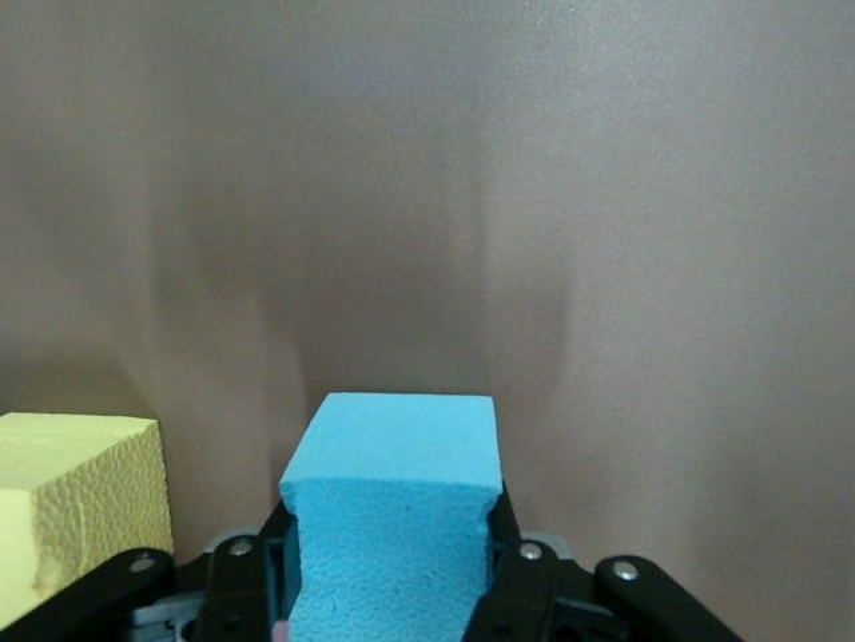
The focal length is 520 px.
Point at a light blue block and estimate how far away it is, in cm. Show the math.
Position in the image: (390, 484)
Edge pixels: (297, 517), (485, 517)
Size in pixels = 485 - 297 = 188 px
Actual size: about 4.9 cm
Distance = focal length * actual size / size in pixels = 520 * 4.9 / 188 = 13.6 cm
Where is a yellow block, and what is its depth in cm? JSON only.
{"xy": [82, 478], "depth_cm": 15.9}
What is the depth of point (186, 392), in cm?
19.4
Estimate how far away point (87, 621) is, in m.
0.090
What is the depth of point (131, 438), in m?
0.182
